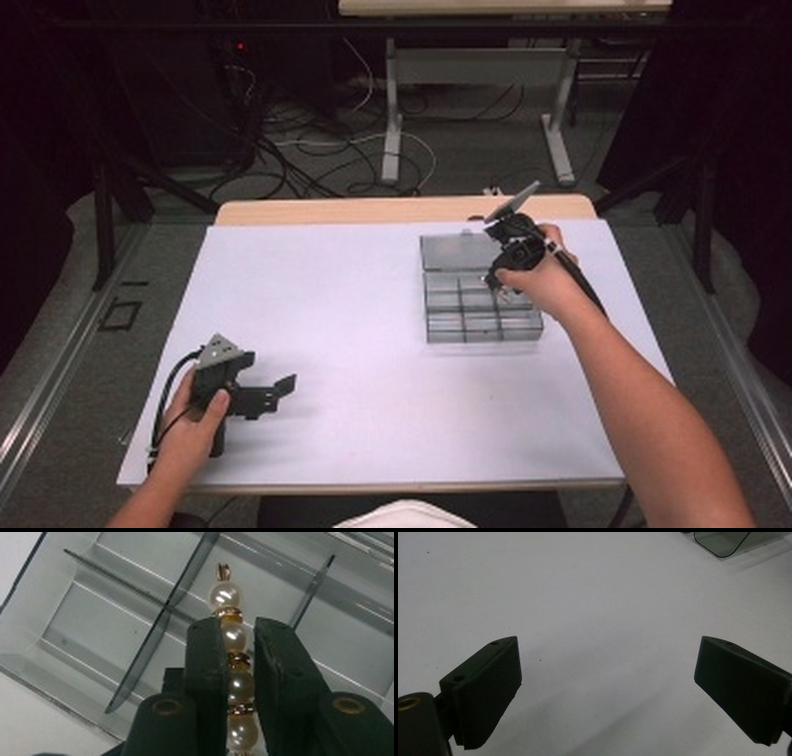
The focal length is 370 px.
Estimate the camera's range to the box at (101, 593). [mm] Reply in plain English. -> Roughly 203 millimeters from the viewpoint.
quick q: the point at (136, 583) under 300 millimeters from the cam? -> yes
Estimate how far from the lens the point at (280, 680) is. [mm] Reply in plain English. -> Depth: 77 millimeters.
Please identify which of the point at (7, 614) and the point at (58, 626) is nearest the camera. Reply in plain English. -> It looks like the point at (7, 614) is nearer.
I want to know how far the point at (153, 644) is from the camera. [mm] Reply in plain English. -> It's about 194 millimeters away.
